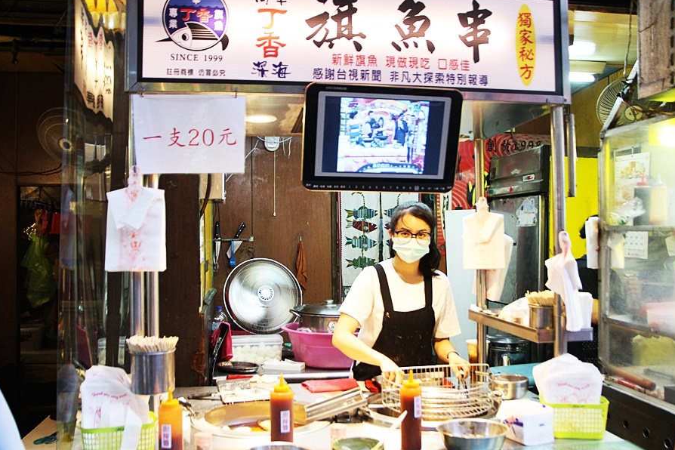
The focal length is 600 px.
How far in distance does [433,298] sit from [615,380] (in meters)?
1.56

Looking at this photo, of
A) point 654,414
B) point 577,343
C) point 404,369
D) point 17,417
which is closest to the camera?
point 404,369

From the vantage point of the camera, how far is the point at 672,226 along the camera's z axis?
11.7ft

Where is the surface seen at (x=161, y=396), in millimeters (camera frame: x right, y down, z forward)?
(-651, 631, 2231)

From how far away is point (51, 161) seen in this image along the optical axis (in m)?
6.51

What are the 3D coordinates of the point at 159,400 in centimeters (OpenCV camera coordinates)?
(-65, 64, 221)

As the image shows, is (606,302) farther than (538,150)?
No

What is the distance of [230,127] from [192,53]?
30cm

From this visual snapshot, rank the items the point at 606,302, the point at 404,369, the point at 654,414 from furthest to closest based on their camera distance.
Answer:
the point at 606,302, the point at 654,414, the point at 404,369

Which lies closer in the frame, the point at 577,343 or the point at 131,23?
the point at 131,23

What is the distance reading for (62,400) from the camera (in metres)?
2.20

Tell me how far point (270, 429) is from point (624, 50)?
4.03 meters

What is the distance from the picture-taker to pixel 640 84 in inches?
122

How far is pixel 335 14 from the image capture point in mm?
2243

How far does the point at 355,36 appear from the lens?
226cm

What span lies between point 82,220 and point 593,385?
2.03 m

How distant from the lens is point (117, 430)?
6.52 feet

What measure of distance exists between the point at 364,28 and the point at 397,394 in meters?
1.42

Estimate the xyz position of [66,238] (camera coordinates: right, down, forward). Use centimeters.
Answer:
(-98, 5, 218)

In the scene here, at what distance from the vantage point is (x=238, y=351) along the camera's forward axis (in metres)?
4.16

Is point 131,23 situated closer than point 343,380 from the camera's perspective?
Yes

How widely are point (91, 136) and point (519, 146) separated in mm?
5447

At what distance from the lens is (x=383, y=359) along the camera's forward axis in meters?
2.91
